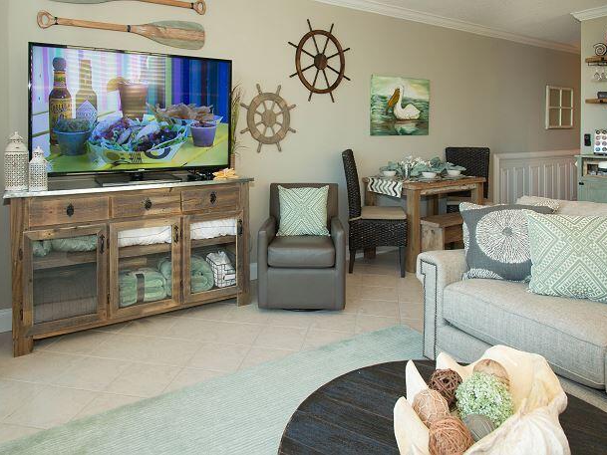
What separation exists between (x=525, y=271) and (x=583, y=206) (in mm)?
576

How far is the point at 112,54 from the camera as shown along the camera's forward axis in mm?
3351

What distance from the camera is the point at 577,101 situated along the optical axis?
7.72 m

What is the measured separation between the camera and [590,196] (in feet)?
17.4

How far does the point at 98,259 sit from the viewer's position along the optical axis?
3.20m

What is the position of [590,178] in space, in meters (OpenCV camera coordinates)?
(2.91, -0.50, 5.31)

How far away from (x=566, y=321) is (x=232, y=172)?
96.5 inches

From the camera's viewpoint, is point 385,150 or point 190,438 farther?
point 385,150

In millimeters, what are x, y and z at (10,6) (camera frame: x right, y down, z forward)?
(-1844, -1393, 3265)

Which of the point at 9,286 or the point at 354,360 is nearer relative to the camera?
the point at 354,360

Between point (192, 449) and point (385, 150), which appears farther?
point (385, 150)

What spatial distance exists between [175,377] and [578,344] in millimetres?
1883

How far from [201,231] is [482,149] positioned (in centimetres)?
348

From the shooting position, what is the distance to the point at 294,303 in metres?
3.69

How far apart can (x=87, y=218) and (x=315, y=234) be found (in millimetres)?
1661

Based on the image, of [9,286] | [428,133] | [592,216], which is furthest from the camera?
[428,133]

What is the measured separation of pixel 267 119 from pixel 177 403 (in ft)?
9.09

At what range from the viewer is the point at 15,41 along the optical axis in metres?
3.29

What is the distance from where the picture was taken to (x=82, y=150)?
333 cm

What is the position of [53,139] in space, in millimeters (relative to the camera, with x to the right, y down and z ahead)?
(-1555, -545, 3227)

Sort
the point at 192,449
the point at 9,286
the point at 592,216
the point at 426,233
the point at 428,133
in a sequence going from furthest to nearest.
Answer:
the point at 428,133 → the point at 426,233 → the point at 9,286 → the point at 592,216 → the point at 192,449

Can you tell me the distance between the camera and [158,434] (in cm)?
216

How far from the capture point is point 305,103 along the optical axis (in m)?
4.77
